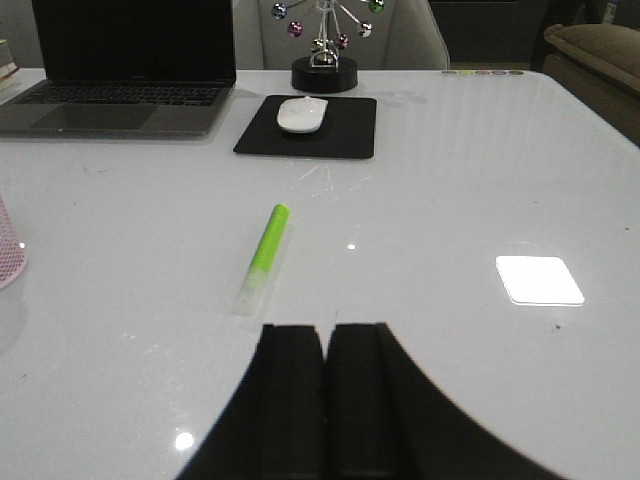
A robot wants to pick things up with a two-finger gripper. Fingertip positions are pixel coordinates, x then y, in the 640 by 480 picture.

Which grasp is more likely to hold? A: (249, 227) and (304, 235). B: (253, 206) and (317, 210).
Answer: A

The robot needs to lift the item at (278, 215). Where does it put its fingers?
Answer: [[250, 241], [292, 246]]

